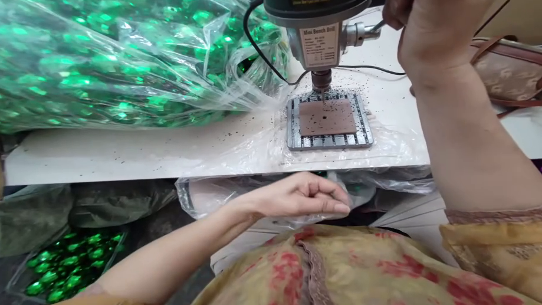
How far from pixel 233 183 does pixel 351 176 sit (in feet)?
0.957

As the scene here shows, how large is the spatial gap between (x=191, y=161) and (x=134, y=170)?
0.152m

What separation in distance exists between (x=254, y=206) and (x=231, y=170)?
184mm

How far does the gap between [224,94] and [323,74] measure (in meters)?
0.193

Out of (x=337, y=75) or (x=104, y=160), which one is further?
(x=104, y=160)

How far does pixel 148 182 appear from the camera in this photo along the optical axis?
1.031m

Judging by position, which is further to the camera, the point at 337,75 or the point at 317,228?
the point at 337,75

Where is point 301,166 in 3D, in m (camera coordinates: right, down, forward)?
(0.064, 0.035, 0.373)

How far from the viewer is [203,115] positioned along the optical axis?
397 millimetres

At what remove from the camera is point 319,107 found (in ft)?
1.251

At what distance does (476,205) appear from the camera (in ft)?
0.559

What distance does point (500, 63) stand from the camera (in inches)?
10.54

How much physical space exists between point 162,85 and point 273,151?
0.241m

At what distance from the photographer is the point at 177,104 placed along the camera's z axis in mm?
319

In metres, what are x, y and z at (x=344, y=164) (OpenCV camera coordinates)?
(0.144, 0.030, 0.350)

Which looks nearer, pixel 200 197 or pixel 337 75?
pixel 337 75

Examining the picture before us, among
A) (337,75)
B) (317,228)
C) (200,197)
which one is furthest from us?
(200,197)

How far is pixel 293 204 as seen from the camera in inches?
8.42

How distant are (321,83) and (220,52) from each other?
19.2 cm

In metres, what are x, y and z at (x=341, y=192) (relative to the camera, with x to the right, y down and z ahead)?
(0.086, 0.062, 0.223)

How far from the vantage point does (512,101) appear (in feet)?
0.930

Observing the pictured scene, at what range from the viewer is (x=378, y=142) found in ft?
1.133

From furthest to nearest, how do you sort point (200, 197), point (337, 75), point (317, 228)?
point (200, 197)
point (337, 75)
point (317, 228)
